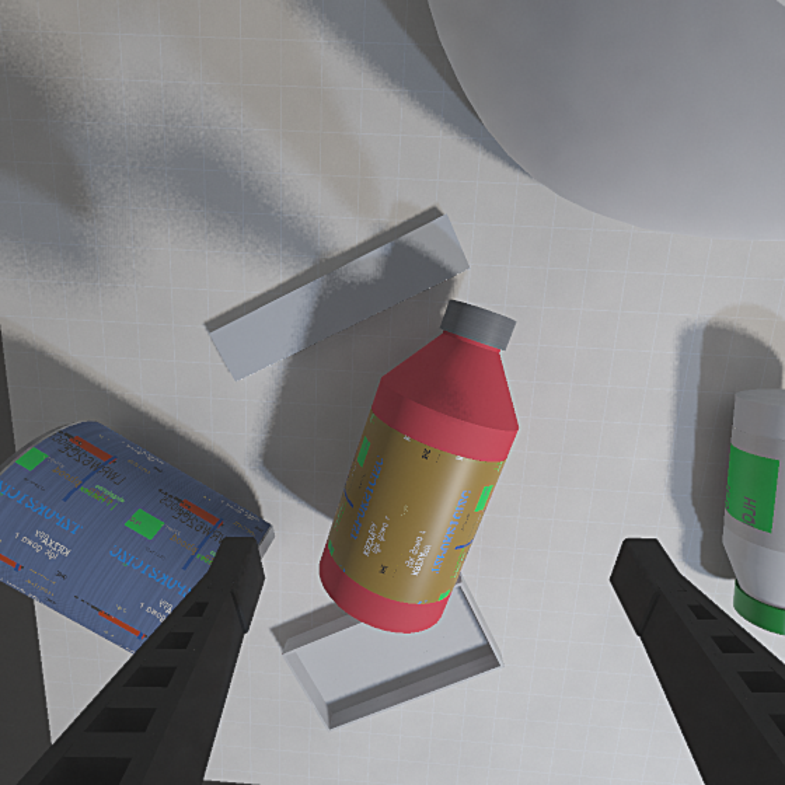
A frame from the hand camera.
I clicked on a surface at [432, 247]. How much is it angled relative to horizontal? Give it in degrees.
0
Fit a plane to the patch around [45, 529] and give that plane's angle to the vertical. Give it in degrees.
67
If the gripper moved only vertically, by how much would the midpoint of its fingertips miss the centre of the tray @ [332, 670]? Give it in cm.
13
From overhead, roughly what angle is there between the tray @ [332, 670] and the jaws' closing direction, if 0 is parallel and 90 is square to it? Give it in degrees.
26
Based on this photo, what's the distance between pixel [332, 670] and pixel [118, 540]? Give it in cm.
16
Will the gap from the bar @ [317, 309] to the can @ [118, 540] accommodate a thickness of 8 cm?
no
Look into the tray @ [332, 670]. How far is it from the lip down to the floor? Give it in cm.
1
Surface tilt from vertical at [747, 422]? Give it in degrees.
3
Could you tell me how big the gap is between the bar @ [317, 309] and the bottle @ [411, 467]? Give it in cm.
2
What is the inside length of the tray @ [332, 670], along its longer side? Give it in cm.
11
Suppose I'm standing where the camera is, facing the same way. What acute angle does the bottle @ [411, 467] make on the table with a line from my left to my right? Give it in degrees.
71
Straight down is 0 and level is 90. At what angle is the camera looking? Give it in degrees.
11
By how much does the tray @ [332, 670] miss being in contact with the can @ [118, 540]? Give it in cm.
4
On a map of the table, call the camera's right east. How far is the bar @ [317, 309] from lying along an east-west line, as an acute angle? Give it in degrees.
25
